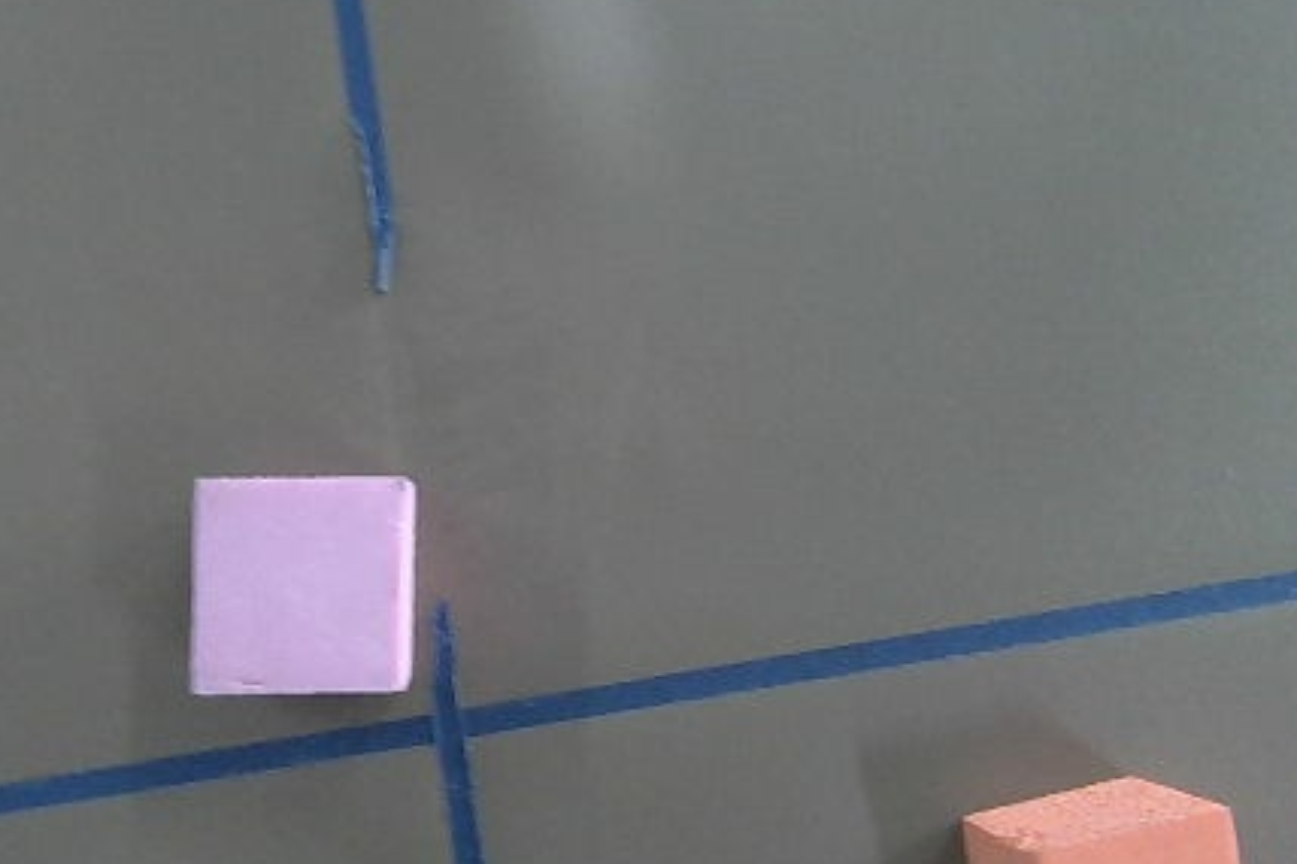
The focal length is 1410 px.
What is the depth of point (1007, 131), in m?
0.431
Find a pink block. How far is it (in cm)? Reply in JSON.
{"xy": [304, 562], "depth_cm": 36.8}
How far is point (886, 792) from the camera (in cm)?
42.7
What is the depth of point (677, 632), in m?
0.429
